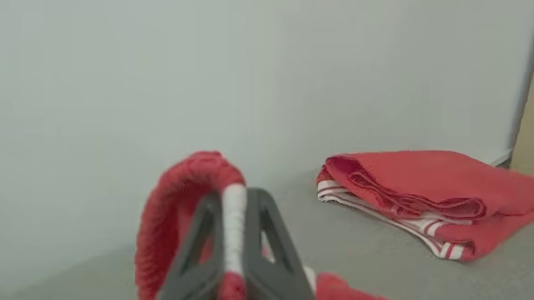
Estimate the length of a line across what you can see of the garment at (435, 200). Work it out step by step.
Physical span ~ 19.7 cm
Opposite edges: (324, 164), (520, 228)
Span in the image = sqrt((520 - 324)**2 + (228 - 164)**2) = 206 px
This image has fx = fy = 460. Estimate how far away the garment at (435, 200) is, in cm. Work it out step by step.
Depth = focal length * physical span / span in the image = 460 * 19.7 / 206 = 44.0 cm
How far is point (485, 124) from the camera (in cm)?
111.8
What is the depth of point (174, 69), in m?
0.581
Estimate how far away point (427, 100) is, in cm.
93.3
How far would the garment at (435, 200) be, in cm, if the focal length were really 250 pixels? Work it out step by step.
Depth = focal length * physical span / span in the image = 250 * 19.7 / 206 = 23.9 cm
